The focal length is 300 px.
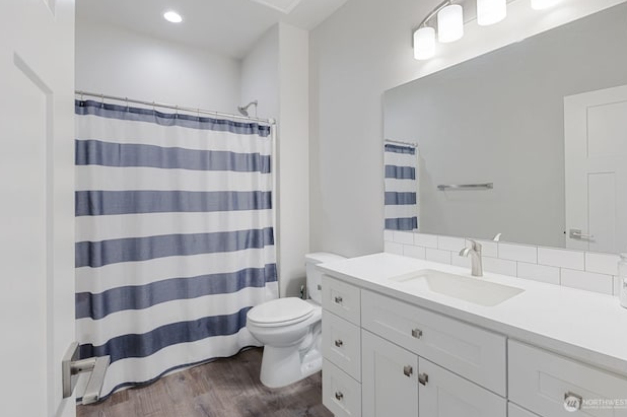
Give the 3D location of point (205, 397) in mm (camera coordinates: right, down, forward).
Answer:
(-665, 1161, 1873)

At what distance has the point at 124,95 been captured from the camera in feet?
8.61

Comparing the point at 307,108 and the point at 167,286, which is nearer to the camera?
the point at 167,286

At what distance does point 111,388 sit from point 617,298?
260cm

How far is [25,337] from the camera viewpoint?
1.36 feet

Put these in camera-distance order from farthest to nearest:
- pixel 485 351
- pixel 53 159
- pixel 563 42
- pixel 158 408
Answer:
pixel 158 408, pixel 563 42, pixel 485 351, pixel 53 159

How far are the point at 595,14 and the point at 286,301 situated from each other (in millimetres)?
2124

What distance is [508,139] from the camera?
1381 millimetres

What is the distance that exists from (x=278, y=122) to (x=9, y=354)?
2331 millimetres

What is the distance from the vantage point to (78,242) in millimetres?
1824

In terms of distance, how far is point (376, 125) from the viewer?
1998 millimetres

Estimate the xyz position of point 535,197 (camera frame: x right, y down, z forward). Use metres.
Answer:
(0.96, -0.05, 1.30)

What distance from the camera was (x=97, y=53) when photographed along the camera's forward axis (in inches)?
98.2

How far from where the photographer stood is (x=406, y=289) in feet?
3.95

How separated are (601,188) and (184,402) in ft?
7.66

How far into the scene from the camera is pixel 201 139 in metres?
2.23

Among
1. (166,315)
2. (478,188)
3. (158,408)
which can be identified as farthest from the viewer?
(166,315)

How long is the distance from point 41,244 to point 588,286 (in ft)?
5.36

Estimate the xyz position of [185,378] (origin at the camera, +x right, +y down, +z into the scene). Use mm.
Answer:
(-871, 1156, 2066)

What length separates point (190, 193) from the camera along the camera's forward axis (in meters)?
2.19

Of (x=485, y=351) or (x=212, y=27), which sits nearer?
(x=485, y=351)

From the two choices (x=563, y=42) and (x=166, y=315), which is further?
(x=166, y=315)

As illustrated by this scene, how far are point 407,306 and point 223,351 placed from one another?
5.57 feet
